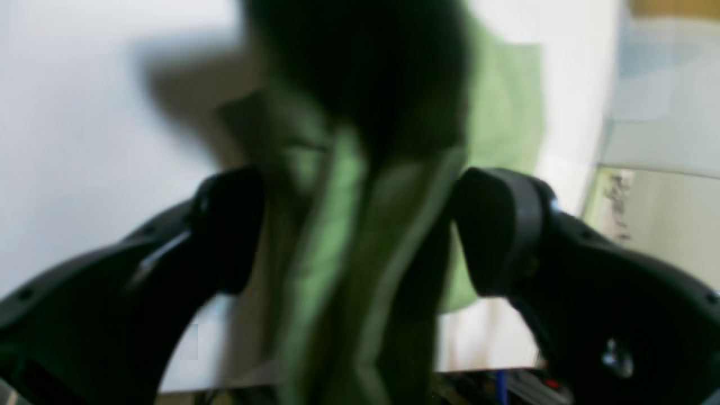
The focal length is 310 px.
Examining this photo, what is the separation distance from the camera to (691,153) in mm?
545

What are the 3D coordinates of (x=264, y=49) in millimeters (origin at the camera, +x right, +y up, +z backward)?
(-39, 61, -118)

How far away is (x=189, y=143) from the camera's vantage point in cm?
10.7

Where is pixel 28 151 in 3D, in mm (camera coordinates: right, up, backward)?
(-91, 15, -80)

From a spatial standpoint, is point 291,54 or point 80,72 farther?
point 291,54

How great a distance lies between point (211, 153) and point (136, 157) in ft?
0.075

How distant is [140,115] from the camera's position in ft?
0.315

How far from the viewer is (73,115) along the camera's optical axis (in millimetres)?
85

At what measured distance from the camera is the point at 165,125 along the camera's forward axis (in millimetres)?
101

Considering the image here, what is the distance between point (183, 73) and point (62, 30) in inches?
1.18

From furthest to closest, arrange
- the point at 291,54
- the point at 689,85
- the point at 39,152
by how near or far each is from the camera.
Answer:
the point at 689,85 → the point at 291,54 → the point at 39,152

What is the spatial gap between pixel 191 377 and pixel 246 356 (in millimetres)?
22

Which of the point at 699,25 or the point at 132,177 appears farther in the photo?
the point at 699,25

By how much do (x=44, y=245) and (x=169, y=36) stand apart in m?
0.073

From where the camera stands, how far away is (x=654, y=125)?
0.581m

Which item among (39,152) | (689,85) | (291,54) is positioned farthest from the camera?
(689,85)

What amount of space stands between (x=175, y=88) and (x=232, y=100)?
19 mm

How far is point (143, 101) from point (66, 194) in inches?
1.38

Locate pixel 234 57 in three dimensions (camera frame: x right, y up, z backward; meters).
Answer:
(-0.048, 0.055, -0.112)

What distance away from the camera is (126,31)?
9.0cm

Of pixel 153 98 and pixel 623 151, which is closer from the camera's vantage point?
pixel 153 98

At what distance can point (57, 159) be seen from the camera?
0.085 meters

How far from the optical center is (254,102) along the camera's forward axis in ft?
0.391
